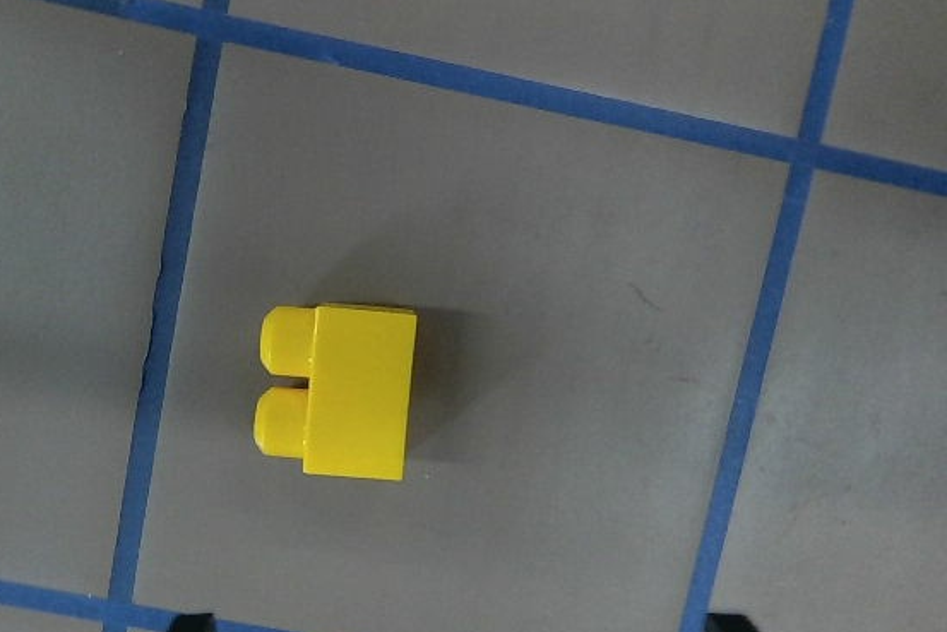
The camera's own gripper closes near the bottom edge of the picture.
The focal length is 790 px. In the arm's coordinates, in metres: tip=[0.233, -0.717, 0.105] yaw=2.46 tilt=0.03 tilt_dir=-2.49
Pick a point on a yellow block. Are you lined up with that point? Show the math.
Yellow block: pixel (343, 423)
Going straight down, the gripper lands at: (436, 466)
Error right in the image ≈ -0.033 m
Error up in the image ≈ 0.021 m
Image right, in the arm's axes = (cos(yaw), sin(yaw)) = (cos(2.46), sin(2.46)) = (-0.777, 0.630)
Image up, in the arm's axes = (-sin(yaw), cos(yaw)) = (-0.630, -0.777)
Move = error right × image right + error up × image up = -0.033 × (-0.777, 0.630) + 0.021 × (-0.630, -0.777) = (0.012, -0.037) m
Target = tip + move = (0.233, -0.717) + (0.012, -0.037) = (0.245, -0.754) m
Length of the move = √(0.012² + (-0.037)²) = 0.039 m
Lined up (within 0.02 m)? 0.039 ≥ 0.02, so no
